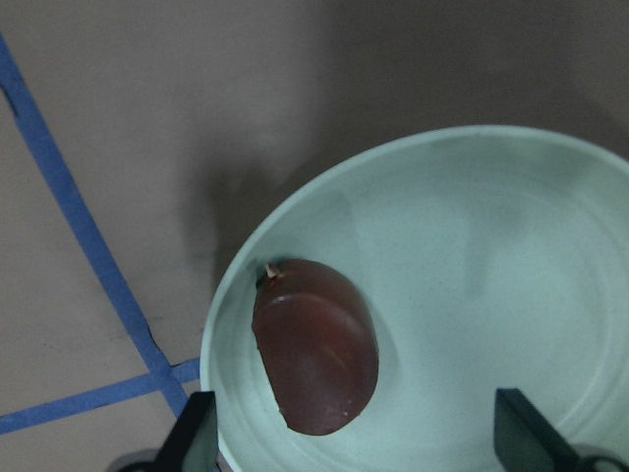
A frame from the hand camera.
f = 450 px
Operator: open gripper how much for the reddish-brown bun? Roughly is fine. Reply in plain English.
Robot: The reddish-brown bun: about 4 cm.
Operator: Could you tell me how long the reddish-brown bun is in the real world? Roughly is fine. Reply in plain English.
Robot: It's about 6 cm long.
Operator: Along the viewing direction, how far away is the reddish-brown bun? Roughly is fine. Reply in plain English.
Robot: Roughly 16 cm from the viewpoint.
